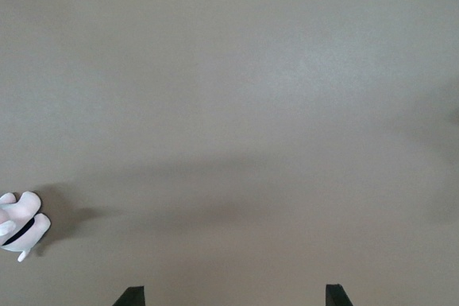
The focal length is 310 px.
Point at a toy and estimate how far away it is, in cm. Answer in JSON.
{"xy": [24, 226], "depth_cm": 60.7}
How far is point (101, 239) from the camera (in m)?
0.66
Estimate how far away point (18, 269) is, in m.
0.68
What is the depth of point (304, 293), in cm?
67.0
